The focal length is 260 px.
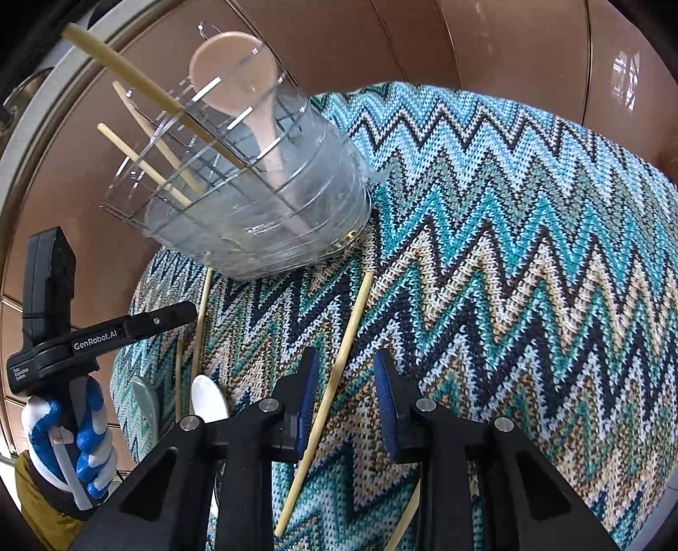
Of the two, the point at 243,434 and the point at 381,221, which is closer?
the point at 243,434

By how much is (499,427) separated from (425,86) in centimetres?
28.5

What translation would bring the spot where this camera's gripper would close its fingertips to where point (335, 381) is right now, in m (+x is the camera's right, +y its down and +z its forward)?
(-0.006, 0.017, 0.014)

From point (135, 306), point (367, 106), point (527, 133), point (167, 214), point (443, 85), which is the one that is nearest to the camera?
point (167, 214)

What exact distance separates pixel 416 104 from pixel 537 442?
0.916 feet

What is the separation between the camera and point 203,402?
166mm

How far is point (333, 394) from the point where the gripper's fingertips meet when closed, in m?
0.028

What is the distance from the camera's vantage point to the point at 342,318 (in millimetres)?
159

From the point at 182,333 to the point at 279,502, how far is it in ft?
0.596

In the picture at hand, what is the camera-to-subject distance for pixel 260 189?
11.2cm

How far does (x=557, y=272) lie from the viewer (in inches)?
4.38

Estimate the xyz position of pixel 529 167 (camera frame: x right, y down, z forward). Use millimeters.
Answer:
(132, -87, 139)

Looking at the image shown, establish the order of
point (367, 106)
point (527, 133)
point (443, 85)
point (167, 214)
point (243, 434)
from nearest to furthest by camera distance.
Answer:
1. point (243, 434)
2. point (167, 214)
3. point (527, 133)
4. point (367, 106)
5. point (443, 85)

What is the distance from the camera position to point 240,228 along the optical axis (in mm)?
136

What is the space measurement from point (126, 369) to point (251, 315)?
27.0cm

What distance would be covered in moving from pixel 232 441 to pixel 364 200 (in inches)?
5.76

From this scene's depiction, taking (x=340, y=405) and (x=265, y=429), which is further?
(x=340, y=405)

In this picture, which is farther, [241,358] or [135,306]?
[135,306]

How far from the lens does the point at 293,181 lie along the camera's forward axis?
0.117 metres

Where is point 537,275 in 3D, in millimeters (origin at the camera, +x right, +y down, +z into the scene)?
(107, -7, 117)

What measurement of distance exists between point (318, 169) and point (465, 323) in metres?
0.110

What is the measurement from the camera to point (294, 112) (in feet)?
0.349

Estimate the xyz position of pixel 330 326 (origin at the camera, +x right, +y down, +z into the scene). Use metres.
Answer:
(-0.009, 0.023, 0.160)

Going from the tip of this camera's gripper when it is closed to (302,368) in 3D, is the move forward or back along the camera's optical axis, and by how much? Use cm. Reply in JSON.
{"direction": "back", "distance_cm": 2.9}

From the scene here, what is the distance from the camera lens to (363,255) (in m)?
0.170

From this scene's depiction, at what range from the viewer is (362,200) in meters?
0.156

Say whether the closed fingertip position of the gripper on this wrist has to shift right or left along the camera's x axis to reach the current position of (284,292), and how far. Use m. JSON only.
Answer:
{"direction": "left", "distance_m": 0.045}
